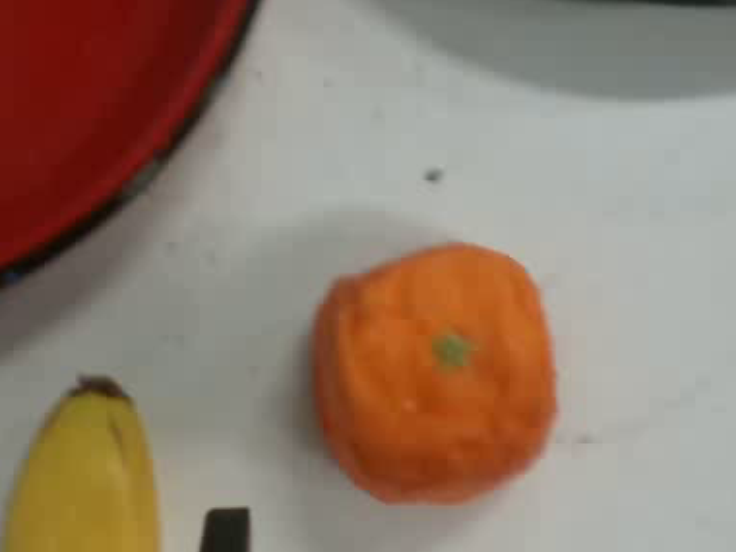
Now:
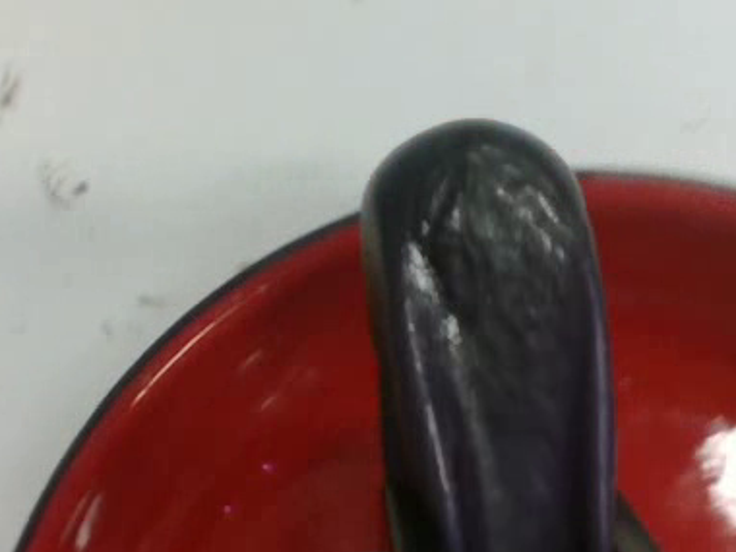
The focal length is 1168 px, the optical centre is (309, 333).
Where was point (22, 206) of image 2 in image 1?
out of view
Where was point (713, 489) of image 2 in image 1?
out of view
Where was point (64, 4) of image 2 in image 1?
out of view
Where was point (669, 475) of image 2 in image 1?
out of view
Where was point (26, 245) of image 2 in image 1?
out of view
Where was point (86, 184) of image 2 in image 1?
out of view
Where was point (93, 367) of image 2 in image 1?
out of view
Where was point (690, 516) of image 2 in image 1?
out of view
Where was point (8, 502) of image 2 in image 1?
out of view
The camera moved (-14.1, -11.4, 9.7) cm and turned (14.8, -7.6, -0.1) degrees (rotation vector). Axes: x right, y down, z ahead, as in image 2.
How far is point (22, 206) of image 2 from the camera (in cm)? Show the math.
Match in image 1: out of view, so can't triangulate
Depth by eye: about 33.1 cm
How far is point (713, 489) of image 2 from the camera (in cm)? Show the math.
Match in image 1: out of view, so can't triangulate
Depth by eye: about 27.0 cm
